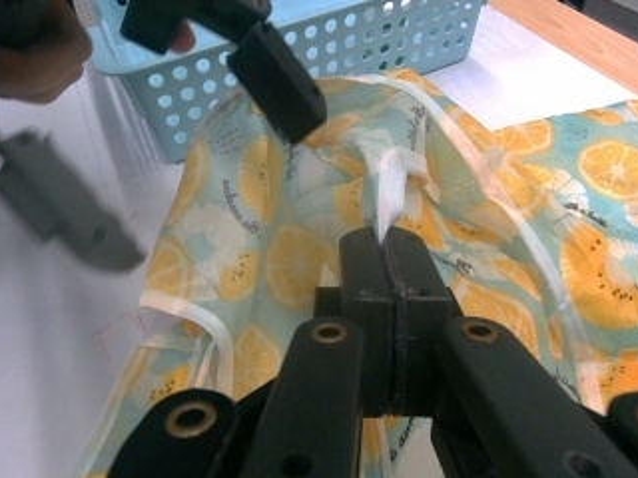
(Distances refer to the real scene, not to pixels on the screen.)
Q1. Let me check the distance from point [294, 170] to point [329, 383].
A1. 12.3 centimeters.

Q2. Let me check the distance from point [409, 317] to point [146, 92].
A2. 24.6 centimeters.

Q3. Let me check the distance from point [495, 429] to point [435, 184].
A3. 11.9 centimeters.

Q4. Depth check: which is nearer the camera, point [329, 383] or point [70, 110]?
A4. Point [329, 383].

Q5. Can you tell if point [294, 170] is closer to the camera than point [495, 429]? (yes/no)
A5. No.

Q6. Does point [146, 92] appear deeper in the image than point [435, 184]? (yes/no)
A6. Yes.

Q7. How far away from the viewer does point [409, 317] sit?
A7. 8.0 centimeters.

